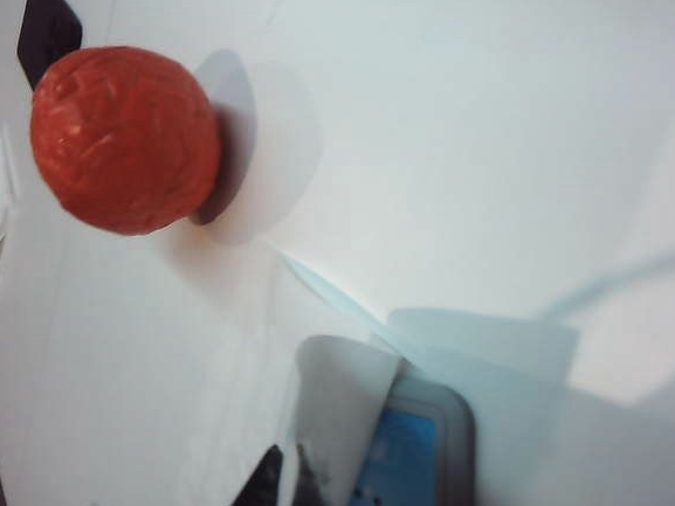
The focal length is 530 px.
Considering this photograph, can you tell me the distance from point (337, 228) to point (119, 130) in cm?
8.4

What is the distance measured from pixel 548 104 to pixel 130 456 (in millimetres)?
269

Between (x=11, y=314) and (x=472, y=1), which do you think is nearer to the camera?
(x=472, y=1)

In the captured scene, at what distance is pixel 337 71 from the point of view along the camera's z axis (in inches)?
7.32

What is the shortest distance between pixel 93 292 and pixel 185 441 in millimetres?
144

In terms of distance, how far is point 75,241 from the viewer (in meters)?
0.375

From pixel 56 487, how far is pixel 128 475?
12.3 cm

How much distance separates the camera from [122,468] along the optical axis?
0.295 meters

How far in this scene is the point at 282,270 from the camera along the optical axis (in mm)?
202

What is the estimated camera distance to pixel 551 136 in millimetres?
128

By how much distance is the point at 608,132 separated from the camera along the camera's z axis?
11.8cm

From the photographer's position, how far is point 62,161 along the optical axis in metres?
0.192

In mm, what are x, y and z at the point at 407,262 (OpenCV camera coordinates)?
(21, 3, 158)

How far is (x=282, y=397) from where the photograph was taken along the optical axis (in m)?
0.195

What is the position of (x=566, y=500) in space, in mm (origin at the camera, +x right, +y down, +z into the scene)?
(52, 56, 121)

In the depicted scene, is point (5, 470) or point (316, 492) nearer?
point (316, 492)

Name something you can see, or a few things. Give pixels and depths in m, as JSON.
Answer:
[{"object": "light blue ID card", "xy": [412, 463], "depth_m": 0.145}, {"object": "tissue", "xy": [342, 407], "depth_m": 0.163}]

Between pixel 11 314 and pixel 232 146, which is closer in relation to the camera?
pixel 232 146
